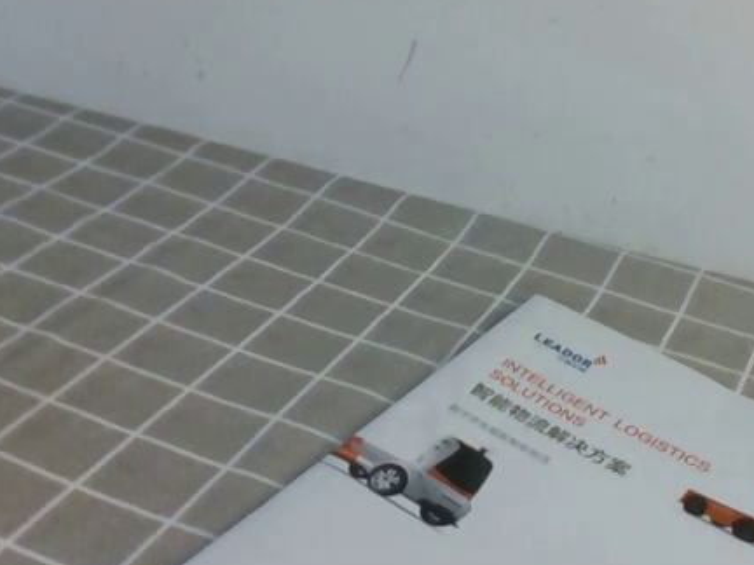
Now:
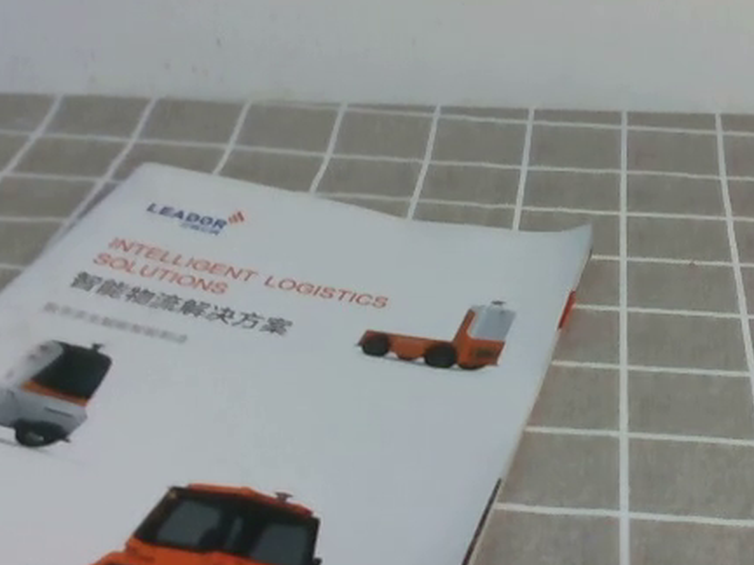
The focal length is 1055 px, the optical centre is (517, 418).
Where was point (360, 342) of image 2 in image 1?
[682, 499]
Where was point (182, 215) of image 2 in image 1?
[559, 349]
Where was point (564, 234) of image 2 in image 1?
out of view
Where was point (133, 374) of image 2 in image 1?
[507, 481]
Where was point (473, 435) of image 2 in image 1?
out of view
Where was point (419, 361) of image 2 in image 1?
[728, 530]
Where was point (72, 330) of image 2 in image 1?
[467, 431]
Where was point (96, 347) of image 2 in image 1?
[483, 451]
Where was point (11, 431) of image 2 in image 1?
[417, 507]
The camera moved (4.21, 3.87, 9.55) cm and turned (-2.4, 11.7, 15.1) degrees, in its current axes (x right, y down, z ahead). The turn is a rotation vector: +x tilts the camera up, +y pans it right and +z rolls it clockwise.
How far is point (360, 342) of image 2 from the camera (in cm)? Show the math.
Match in image 1: (682, 499)
Lens distortion: small
With the camera's turn undone = (682, 499) rotated by (2.4, -11.7, -15.1) degrees = (477, 437)
Parallax in x = 477 − 360 = 117 px
Pixels from centre = 477 − 517 = -40 px
Depth = (focal length × move right − pixels from centre × move ahead) / parallax = (1055 × 4.21 − (-40) × 9.55) / 117 = (4441.55 − (-382)) / 117 = 4823.55 / 117 = 41.2 cm
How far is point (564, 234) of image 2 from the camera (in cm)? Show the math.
Match in image 1: out of view, so can't triangulate
Depth ≈ 47.6 cm
